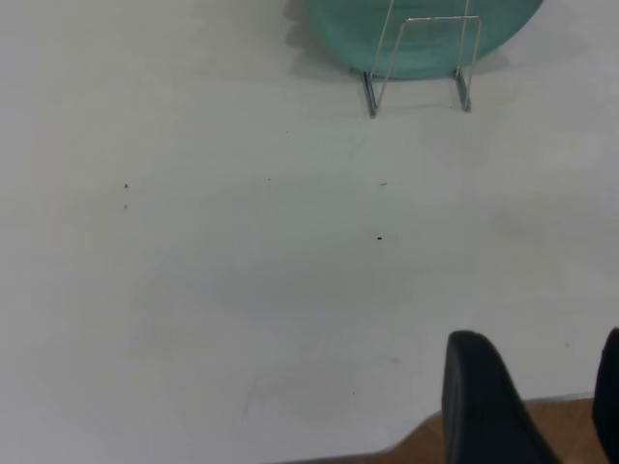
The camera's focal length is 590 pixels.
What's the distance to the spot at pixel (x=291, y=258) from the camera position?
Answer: It's about 47.7 centimetres away.
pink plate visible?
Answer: Nope
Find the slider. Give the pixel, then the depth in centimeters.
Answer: I don't see any slider in this image.
